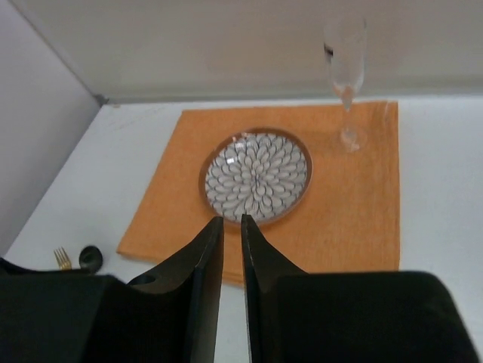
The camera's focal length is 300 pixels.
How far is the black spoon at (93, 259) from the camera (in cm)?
55.2
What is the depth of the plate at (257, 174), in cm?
53.8
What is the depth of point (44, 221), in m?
0.660
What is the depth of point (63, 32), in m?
0.698
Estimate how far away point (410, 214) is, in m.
0.445
